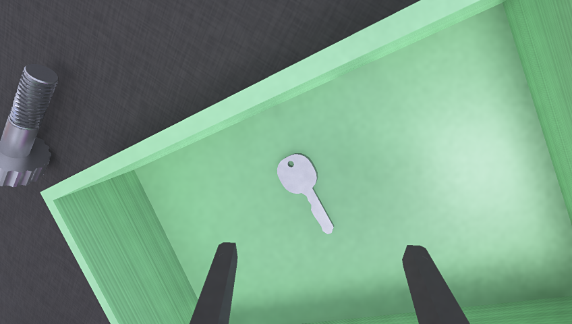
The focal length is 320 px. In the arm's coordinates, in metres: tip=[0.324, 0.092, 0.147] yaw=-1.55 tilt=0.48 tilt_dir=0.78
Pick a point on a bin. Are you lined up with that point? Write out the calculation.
Bin: pixel (386, 181)
Where the gripper would land: (359, 171)
Error right in the picture ≈ 0.016 m
Error up in the picture ≈ -0.003 m
Picture right, in the arm's axes = (cos(yaw), sin(yaw)) = (cos(-1.55), sin(-1.55)) = (0.021, -1.000)
Picture up, in the arm's axes = (-sin(yaw), cos(yaw)) = (1.000, 0.021)
Move = error right · picture right + error up · picture up = 0.016 · (0.021, -1.000) + (-0.003) · (1.000, 0.021) = (-0.003, -0.016) m
New position = tip + move = (0.324, 0.092) + (-0.003, -0.016) = (0.321, 0.076) m
Length of the move = √((-0.003)² + (-0.016)²) = 0.016 m
Lined up (within 0.02 m)? 0.016 < 0.02, so yes
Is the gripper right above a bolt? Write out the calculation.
Bolt: pixel (25, 128)
Where the gripper would land: (359, 171)
Error right in the picture ≈ -0.237 m
Error up in the picture ≈ 0.011 m
Picture right, in the arm's axes = (cos(yaw), sin(yaw)) = (cos(-1.55), sin(-1.55)) = (0.021, -1.000)
Picture up, in the arm's axes = (-sin(yaw), cos(yaw)) = (1.000, 0.021)
Move = error right · picture right + error up · picture up = -0.237 · (0.021, -1.000) + 0.011 · (1.000, 0.021) = (0.006, 0.237) m
New position = tip + move = (0.324, 0.092) + (0.006, 0.237) = (0.330, 0.329) m
Length of the move = √(0.006² + 0.237²) = 0.237 m
Lined up (within 0.02 m)? 0.237 ≥ 0.02, so no
